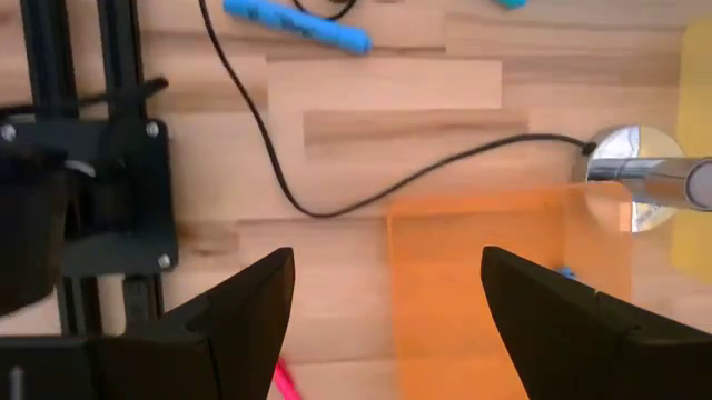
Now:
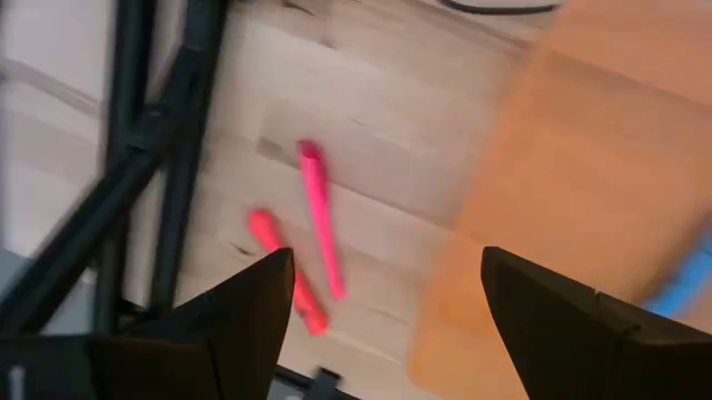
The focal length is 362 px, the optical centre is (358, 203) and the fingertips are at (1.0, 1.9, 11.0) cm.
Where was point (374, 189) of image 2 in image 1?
[323, 355]
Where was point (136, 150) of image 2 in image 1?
out of view
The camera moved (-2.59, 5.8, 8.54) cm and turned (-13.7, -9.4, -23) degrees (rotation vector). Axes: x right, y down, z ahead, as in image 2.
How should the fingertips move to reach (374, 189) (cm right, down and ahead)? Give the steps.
In image 1: (323, 355)
Lens distortion: small
Corrected for the turn = (323, 355) rotated by (13.7, 9.4, 23) degrees = (346, 250)
Shift in y = 250 - 189 = 61 px
Pixels from centre = 250 - 203 = 47 px
Depth = (focal length * move down - pixels from centre * move ahead) / shift = (362 * 5.8 - 47 * 8.54) / 61 = (2099.6 - 401.38) / 61 = 1698.22 / 61 = 27.8 cm
Right of the camera = (x - centre x) * depth / focal length = (374 - 358) * 27.8 / 362 = 1.2 cm
Down from the camera = (y - centre y) * depth / focal length = (189 - 203) * 27.8 / 362 = -1.1 cm
From the fingertips = (right, down, depth) - fingertips = (1.2, -1.1, 27.8) - (1.0, 1.9, 11.0) = (0.2, -3.0, 16.8) cm
Would closing now pinch that exact spot? no
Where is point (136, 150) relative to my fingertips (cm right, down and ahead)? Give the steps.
In image 1: out of view, so can't triangulate
Depth ~ 23.1 cm
Right of the camera ~ -14.4 cm
Down from the camera ~ -3.4 cm
From the fingertips = (right, down, depth) - fingertips = (-14.4, -3.4, 23.1) - (1.0, 1.9, 11.0) = (-15.4, -5.3, 12.1) cm
Would closing now pinch that exact spot? no
